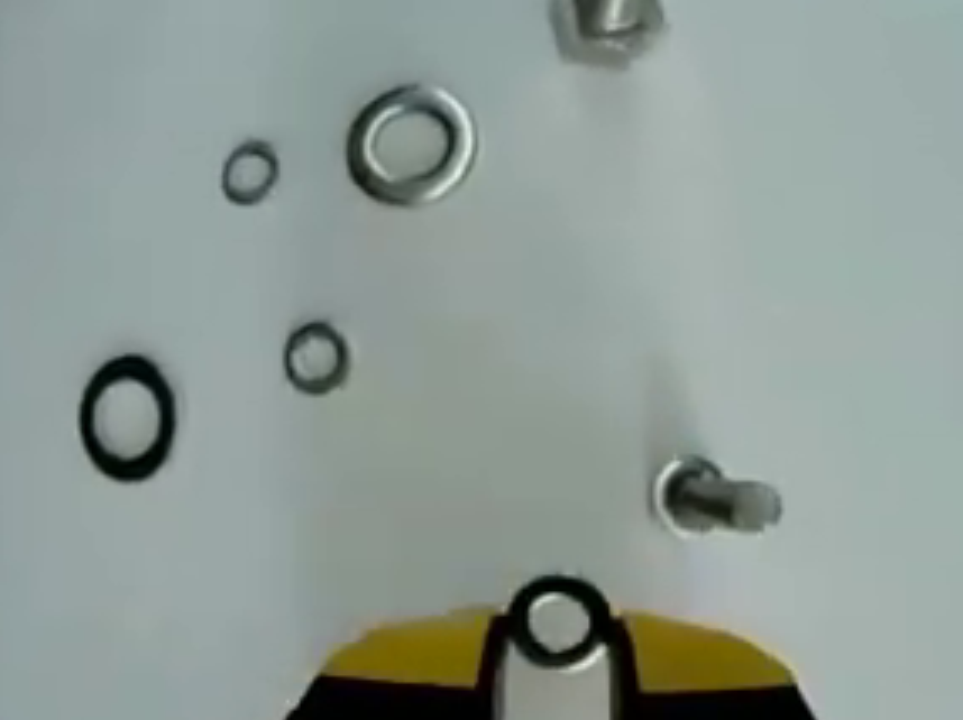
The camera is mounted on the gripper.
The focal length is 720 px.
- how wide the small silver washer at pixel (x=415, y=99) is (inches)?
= 1.4
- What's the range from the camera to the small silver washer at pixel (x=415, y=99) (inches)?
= 7.7
